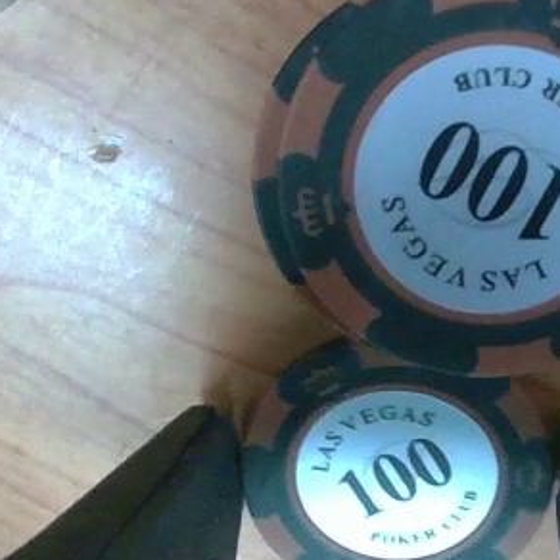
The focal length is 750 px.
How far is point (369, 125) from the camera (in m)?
0.067
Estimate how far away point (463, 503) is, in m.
0.088
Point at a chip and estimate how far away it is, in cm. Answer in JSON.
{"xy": [397, 480], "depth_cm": 8.8}
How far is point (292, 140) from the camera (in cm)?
6.8
